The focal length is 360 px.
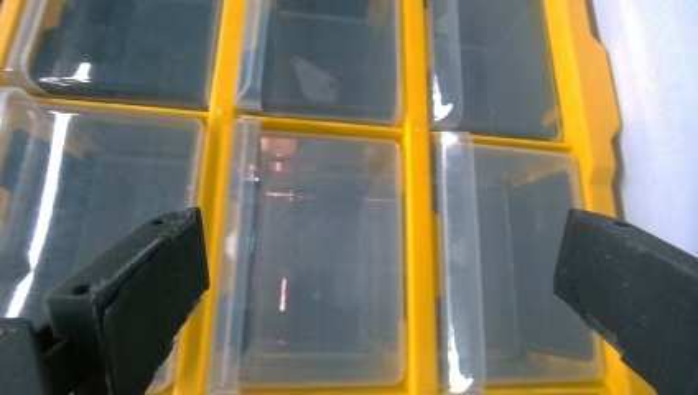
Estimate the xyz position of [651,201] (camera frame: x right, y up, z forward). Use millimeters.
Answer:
(149, -2, 175)

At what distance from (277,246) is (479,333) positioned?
94 millimetres

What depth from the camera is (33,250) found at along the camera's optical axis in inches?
5.82

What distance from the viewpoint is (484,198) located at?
7.03 inches

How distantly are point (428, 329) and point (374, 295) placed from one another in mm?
28

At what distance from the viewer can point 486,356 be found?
0.160 m

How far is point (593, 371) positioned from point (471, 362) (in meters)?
0.069

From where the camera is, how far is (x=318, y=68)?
18.3 cm

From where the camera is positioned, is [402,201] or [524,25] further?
[524,25]

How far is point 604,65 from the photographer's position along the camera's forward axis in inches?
7.88

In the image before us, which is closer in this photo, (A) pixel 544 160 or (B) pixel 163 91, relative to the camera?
(B) pixel 163 91

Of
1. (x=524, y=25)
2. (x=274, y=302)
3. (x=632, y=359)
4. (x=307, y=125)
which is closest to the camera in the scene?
(x=632, y=359)

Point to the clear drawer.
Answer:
(318, 260)

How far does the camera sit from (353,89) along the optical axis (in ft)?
0.603

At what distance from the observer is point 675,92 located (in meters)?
0.167

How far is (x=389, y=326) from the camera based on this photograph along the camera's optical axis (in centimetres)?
16.0

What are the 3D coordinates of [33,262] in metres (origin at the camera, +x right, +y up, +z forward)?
(-0.131, -0.027, 0.147)

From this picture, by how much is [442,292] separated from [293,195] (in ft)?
0.265
